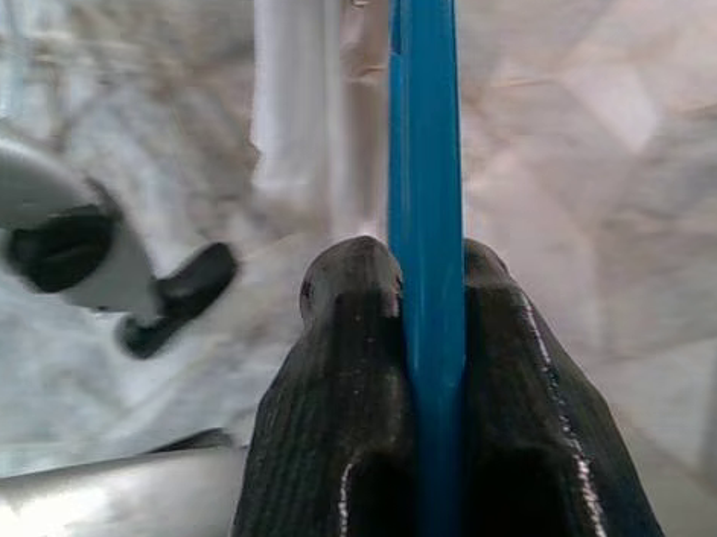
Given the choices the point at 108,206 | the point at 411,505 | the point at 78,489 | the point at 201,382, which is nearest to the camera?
the point at 411,505

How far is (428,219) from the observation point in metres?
0.067

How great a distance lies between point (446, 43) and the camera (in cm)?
7.5

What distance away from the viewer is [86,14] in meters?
0.936

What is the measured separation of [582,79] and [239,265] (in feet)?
1.738

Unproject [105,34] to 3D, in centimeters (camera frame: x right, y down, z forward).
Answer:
(-38.1, -35.3, 92.2)

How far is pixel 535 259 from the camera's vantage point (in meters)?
0.765

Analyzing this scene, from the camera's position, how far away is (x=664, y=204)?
2.592 ft

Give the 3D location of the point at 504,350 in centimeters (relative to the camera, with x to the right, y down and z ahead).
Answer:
(1.5, 0.9, 6.5)

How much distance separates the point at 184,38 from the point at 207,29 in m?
0.036

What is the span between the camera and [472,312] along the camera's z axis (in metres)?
0.070

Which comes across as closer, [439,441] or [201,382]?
[439,441]

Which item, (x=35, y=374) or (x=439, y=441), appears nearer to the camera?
(x=439, y=441)

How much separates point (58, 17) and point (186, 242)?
0.440 m

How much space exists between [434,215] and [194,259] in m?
0.752

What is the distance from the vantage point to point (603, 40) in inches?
33.58

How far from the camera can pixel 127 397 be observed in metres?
0.779

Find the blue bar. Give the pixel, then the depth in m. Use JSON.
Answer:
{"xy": [425, 197], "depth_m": 0.068}
